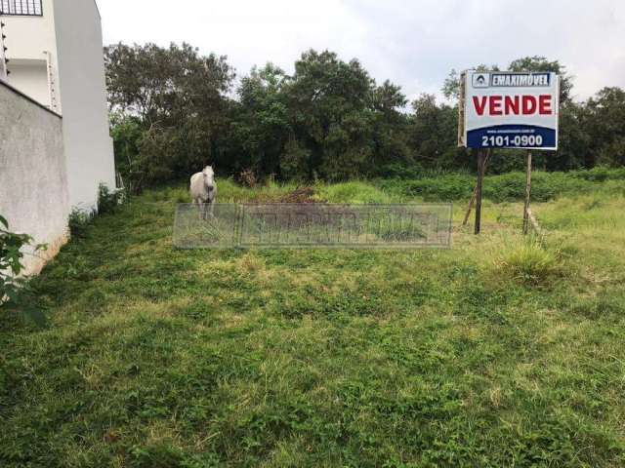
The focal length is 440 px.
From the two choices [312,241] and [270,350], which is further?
[312,241]

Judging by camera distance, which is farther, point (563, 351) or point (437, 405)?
point (563, 351)

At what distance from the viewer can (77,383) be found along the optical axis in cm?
235

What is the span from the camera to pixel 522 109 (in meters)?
6.22

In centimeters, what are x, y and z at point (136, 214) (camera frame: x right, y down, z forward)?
(-371, -42, 922)

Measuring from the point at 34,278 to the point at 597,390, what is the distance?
176 inches

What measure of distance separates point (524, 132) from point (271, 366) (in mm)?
5443

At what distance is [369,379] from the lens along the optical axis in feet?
7.97

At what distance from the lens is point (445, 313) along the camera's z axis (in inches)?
137

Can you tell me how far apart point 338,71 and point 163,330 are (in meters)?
15.2

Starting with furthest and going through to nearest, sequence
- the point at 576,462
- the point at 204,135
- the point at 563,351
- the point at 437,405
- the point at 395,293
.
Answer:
the point at 204,135 → the point at 395,293 → the point at 563,351 → the point at 437,405 → the point at 576,462

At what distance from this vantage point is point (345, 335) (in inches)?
120

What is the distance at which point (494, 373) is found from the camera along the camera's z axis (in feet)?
8.16

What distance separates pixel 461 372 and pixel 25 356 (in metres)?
2.60

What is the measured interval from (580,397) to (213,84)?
16.0 metres

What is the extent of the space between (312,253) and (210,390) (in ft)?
10.6

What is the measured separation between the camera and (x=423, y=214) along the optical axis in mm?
6754

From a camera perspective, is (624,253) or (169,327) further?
(624,253)

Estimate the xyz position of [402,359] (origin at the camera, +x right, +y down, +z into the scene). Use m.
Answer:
(0.55, 0.77, 2.67)

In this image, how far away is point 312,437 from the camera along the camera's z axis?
196 centimetres

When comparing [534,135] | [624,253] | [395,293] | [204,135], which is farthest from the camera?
[204,135]

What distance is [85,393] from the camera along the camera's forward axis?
7.36 feet

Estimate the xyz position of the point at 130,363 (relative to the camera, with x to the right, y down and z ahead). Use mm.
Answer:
(-1059, 752, 2545)
